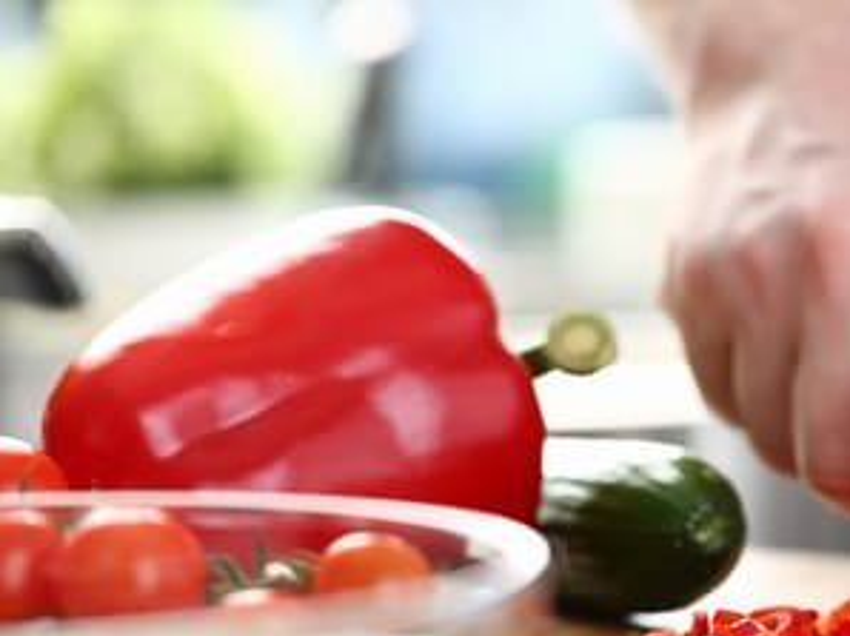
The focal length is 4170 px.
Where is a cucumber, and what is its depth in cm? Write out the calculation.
Position in the image: (634, 526)
Edges: (543, 500), (740, 551)
Apparent size = sqrt((740 - 543)^2 + (551 - 500)^2) = 203 px
Actual size ≈ 5.0 cm
Distance from the camera = focal length * actual size / apparent size = 4170 * 5.0 / 203 = 102.7 cm
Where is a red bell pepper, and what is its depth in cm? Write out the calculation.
Position in the image: (312, 377)
Edges: (55, 389), (529, 372)
Apparent size = sqrt((529 - 55)^2 + (389 - 372)^2) = 474 px
Actual size ≈ 11.2 cm
Distance from the camera = focal length * actual size / apparent size = 4170 * 11.2 / 474 = 98.5 cm
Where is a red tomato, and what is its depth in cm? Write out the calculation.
Position in the image: (126, 563)
Edges: (52, 568), (206, 560)
Apparent size = sqrt((206 - 52)^2 + (568 - 560)^2) = 154 px
Actual size ≈ 3.0 cm
Distance from the camera = focal length * actual size / apparent size = 4170 * 3.0 / 154 = 81.2 cm
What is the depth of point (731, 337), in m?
1.146
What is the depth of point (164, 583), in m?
0.802
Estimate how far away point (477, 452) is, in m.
0.992
